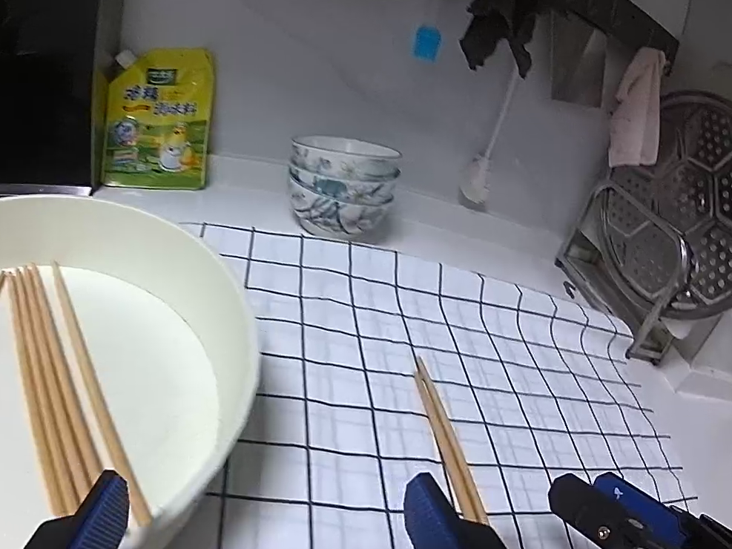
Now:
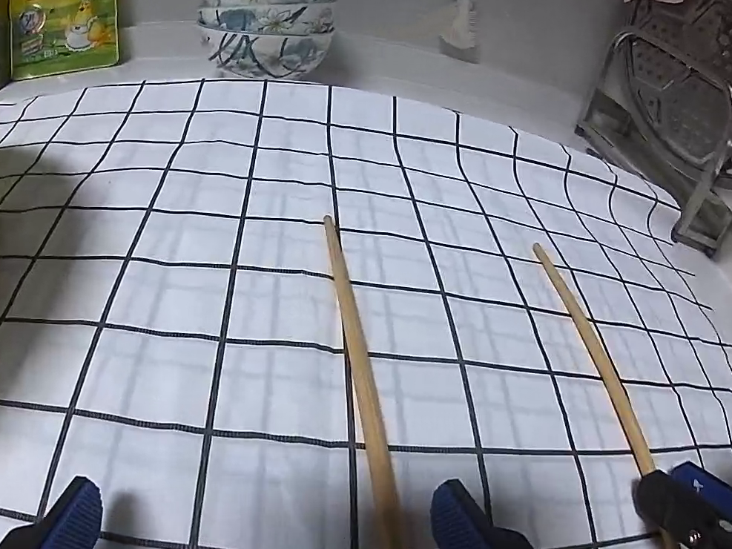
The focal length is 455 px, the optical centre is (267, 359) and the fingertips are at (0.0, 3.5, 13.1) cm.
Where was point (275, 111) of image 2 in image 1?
[357, 272]
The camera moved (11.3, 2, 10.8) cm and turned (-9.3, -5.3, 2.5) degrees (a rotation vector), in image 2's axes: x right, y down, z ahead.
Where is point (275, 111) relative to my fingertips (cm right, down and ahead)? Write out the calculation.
Match in image 1: (357, 272)
Lens distortion: noticeable, but triangulation still works here
Without the rotation = (357, 272) rotated by (9.3, 5.3, -2.5) degrees = (401, 184)
Disparity in x = 401 - 275 = 126 px
Pixels from centre = 401 - 267 = 134 px
Depth = (focal length * move right - pixels from centre * move ahead) / disparity = (455 * 11.3 - 134 * 10.8) / 126 = (5141.5 - 1447.2) / 126 = 3694.3 / 126 = 29.3 cm
Right of the camera ≈ 0.6 cm
Down from the camera ≈ -17.9 cm
Offset = (right, down, depth) - fingertips = (0.6, -17.9, 29.3) - (0.0, 3.5, 13.1) = (0.6, -21.4, 16.2) cm
Between the fingers? no
